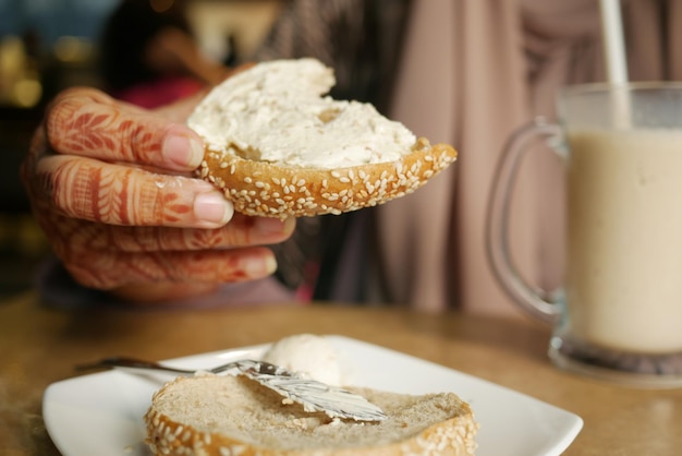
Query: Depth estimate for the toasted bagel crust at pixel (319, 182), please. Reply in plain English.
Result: The z-distance from the camera to the toasted bagel crust at pixel (319, 182) is 38.3 cm.
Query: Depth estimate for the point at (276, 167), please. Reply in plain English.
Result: The z-distance from the camera to the point at (276, 167) is 38.6 cm.
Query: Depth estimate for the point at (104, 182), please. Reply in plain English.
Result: The z-distance from the camera to the point at (104, 182) is 40.0 cm.
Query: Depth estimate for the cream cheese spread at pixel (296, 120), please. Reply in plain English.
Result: The z-distance from the camera to the cream cheese spread at pixel (296, 120) is 40.6 cm.
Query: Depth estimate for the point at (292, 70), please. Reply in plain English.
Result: The z-distance from the camera to the point at (292, 70) is 44.8 cm.
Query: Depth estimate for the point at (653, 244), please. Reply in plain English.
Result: The z-distance from the camera to the point at (653, 244) is 45.7 cm.
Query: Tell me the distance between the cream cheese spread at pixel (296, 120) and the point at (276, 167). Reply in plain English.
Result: The 3D distance between the cream cheese spread at pixel (296, 120) and the point at (276, 167) comes to 2.7 cm.
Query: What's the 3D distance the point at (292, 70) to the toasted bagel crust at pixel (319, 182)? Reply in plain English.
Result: The estimated distance from the toasted bagel crust at pixel (319, 182) to the point at (292, 70) is 8.2 cm.
